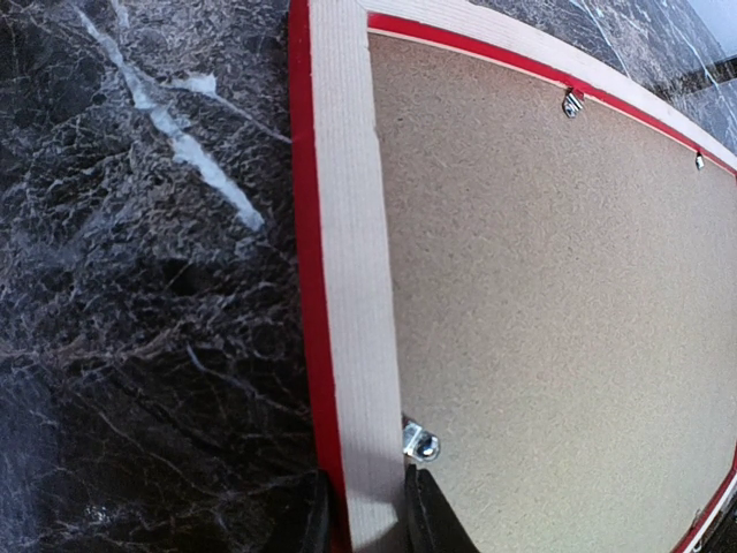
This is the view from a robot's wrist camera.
* **tool-frame planar gripper move to the brown backing board seen at (564,259) (m):** 0.071 right, 0.041 up
* **fingers to the brown backing board seen at (564,259) forward along the gripper's axis (m):** 0.057
